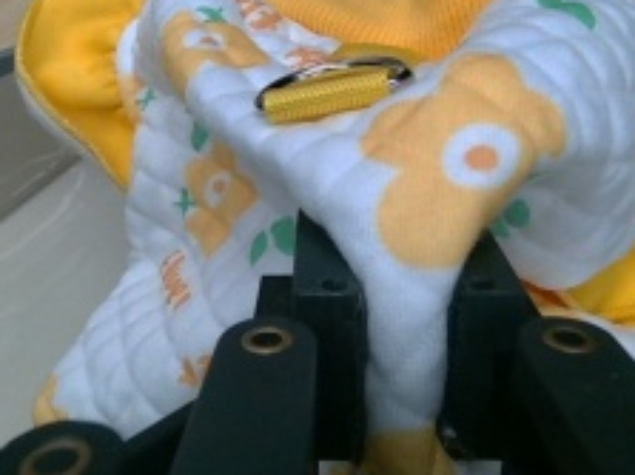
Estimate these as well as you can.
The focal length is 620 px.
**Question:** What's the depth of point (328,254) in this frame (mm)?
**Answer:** 85

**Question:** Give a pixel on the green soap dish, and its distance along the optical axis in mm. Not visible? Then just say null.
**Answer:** null

